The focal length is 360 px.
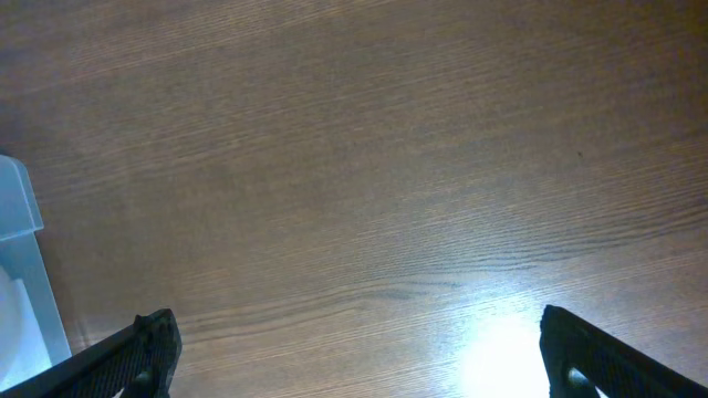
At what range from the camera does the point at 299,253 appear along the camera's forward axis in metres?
0.34

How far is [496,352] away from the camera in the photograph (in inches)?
13.83

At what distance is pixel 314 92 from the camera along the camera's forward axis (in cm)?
33.3

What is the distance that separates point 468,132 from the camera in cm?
33.6

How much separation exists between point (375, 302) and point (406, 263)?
0.158 feet

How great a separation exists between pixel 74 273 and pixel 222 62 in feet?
0.82

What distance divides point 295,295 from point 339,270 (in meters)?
0.05

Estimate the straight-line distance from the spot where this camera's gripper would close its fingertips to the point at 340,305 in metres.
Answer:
0.26

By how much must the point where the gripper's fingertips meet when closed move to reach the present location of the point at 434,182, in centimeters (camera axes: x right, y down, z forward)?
(7.9, -4.9, 24.4)

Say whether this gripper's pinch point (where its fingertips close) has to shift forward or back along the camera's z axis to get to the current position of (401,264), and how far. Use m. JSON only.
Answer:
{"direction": "forward", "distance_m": 0.250}

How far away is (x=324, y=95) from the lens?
0.33 metres

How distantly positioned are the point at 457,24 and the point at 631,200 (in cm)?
23.6

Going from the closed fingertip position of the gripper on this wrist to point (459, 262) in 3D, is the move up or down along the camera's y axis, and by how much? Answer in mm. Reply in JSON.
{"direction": "down", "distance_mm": 28}

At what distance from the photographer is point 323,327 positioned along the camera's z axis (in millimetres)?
349

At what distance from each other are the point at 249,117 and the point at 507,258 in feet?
0.92

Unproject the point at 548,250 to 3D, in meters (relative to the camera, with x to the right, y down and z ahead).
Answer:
(0.190, 0.051, 0.344)

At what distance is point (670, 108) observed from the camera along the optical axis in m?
0.34

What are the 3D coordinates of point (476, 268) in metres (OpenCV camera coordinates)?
(0.121, 0.068, 0.345)

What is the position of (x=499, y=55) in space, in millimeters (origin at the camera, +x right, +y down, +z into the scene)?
(138, -131, 331)

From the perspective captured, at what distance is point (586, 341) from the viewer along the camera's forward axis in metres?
0.08

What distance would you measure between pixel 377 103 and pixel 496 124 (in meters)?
0.11

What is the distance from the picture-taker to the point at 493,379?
35.3 cm
